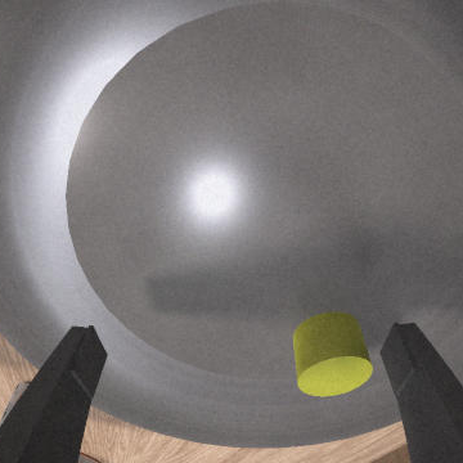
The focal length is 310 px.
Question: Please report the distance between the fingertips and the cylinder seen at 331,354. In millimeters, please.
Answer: around 31 mm

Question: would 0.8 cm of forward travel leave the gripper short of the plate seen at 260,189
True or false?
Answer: true

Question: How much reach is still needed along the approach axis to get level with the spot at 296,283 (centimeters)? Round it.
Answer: around 2 cm

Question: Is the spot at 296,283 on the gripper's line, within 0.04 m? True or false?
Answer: true

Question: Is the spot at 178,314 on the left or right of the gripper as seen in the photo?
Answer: left

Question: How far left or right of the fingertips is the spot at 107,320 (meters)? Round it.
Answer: left 0.06 m

